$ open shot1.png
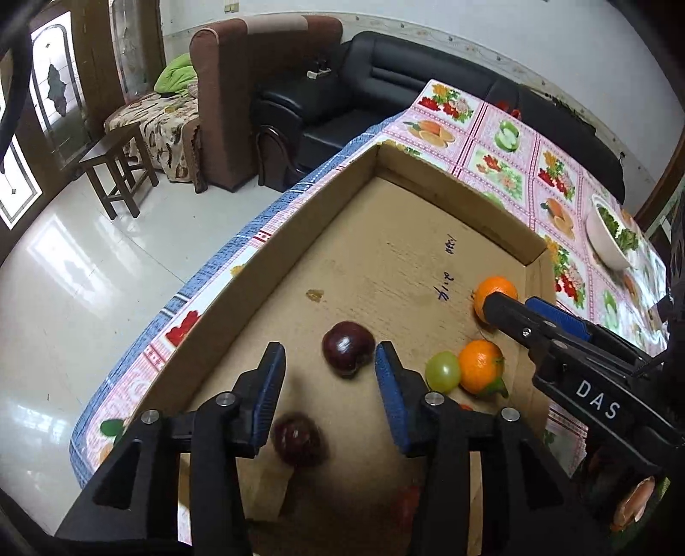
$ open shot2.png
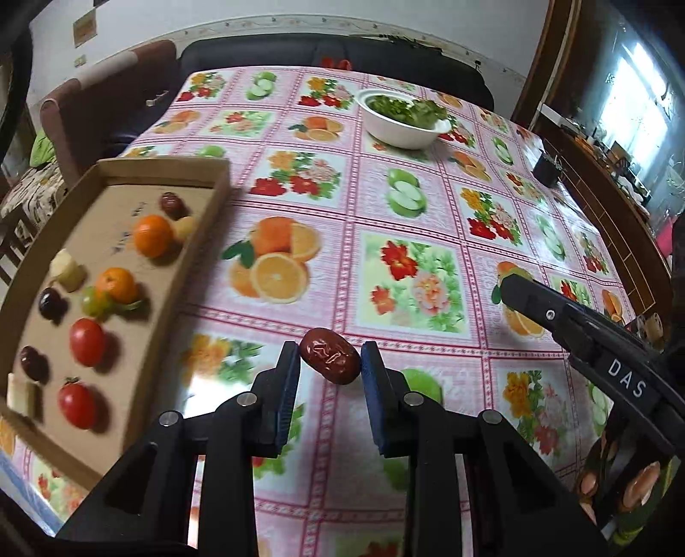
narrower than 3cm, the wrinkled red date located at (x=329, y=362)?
yes
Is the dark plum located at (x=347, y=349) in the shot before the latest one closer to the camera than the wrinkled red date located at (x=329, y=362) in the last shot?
no
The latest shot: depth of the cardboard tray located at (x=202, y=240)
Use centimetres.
20.1cm
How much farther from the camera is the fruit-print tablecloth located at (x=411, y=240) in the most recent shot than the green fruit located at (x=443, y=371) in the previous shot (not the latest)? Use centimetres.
10.9cm
